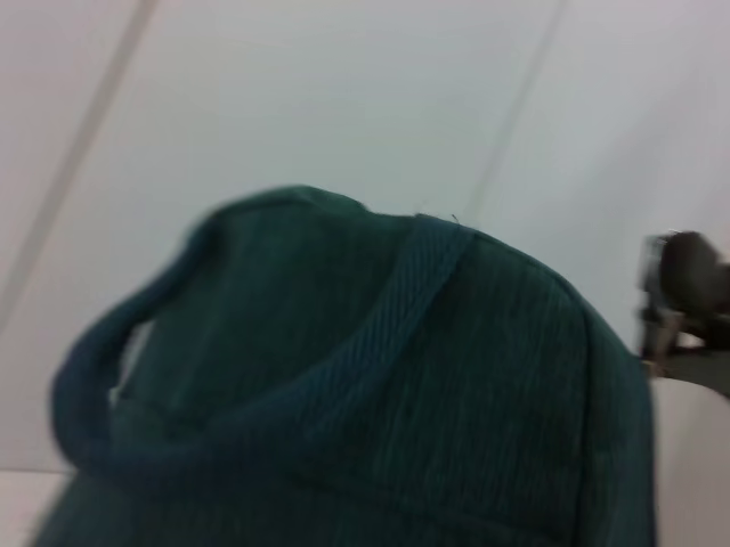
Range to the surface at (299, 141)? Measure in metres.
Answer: 0.498 m
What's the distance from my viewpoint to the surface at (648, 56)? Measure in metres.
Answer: 0.821 m
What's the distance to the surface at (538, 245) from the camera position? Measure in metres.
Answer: 0.783 m
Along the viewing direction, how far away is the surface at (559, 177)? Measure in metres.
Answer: 0.765 m
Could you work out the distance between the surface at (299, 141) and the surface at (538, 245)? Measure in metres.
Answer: 0.381 m
